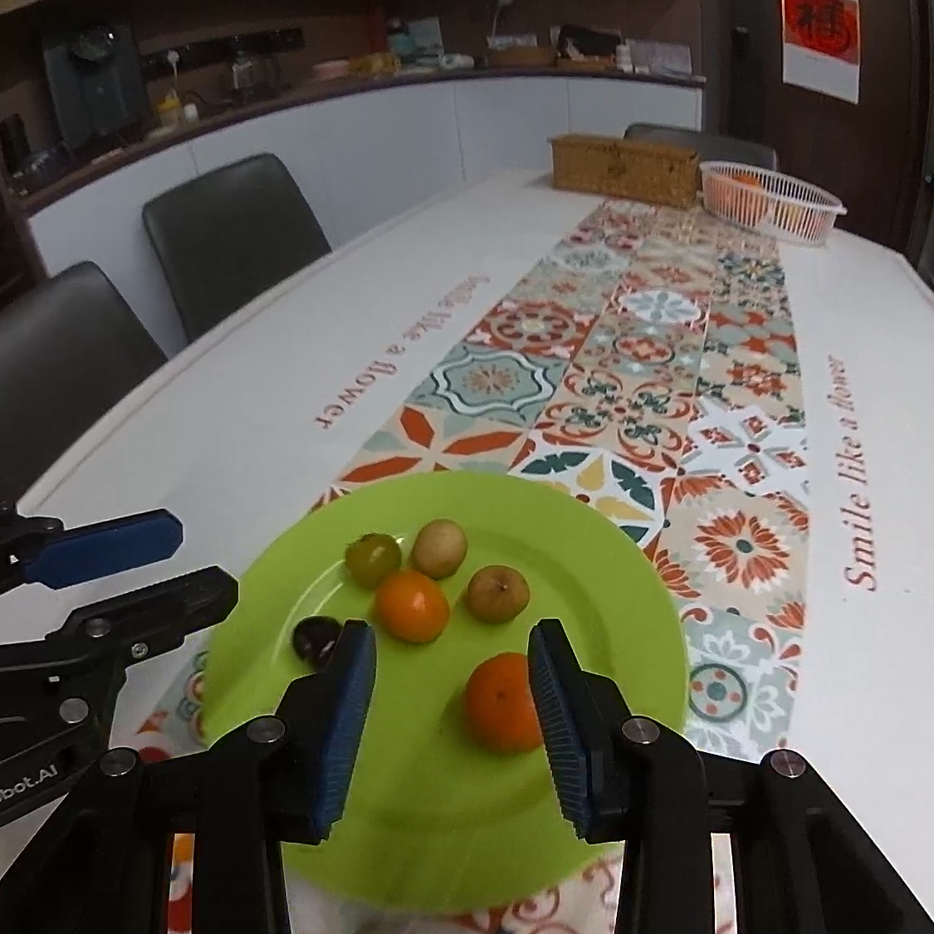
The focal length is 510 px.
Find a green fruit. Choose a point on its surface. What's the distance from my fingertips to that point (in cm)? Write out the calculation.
Where the fingertips would meet: at (456, 636), depth ≈ 12.9 cm
Green fruit: at (372, 559), depth ≈ 24.2 cm
Ahead = object depth − fingertip depth = 24.2 − 12.9 = 11.3 cm
Right of the fingertips ≈ -3.9 cm
Down from the fingertips ≈ -0.6 cm
Distance = √(ahead² + right² + down²) = √(11.3² + (-3.9)² + (-0.6)²) = 12.0 cm
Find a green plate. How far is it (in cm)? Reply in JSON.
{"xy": [446, 824], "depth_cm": 17.0}
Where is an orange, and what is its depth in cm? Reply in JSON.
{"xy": [501, 712], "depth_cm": 17.7}
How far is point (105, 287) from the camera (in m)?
0.649
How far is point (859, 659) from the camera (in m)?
0.193
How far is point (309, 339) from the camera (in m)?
0.462
